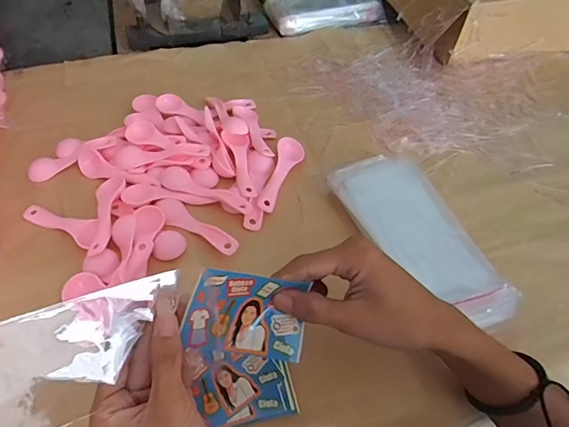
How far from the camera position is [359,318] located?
300mm

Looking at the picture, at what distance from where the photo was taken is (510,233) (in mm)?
497

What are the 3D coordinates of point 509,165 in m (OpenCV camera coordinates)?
(0.285, -0.062, 0.561)

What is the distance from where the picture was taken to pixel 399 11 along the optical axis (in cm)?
71.2

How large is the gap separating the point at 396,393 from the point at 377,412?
0.023 metres

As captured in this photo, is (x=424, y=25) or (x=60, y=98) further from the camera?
(x=424, y=25)

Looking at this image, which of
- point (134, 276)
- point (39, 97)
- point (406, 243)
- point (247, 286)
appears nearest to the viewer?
point (247, 286)

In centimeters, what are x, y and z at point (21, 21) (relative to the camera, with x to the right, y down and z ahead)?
(-47.3, -34.4, 69.9)

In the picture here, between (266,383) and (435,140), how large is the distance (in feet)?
1.225

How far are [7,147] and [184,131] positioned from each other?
0.227 m

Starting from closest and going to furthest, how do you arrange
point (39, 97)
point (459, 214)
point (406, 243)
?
point (406, 243) < point (459, 214) < point (39, 97)

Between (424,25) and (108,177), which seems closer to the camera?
(108,177)

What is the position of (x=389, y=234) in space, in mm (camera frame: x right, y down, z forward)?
(109, 22, 457)

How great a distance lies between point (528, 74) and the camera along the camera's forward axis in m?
0.695

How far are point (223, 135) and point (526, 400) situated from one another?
1.294 feet

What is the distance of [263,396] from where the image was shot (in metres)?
0.350

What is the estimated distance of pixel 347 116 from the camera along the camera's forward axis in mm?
580

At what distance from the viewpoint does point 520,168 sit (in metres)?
0.560

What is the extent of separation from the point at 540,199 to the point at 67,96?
0.639 metres

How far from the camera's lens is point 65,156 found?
49.5 centimetres

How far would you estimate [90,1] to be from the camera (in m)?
0.763

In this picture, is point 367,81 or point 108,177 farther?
point 367,81

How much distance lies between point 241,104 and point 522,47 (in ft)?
1.525
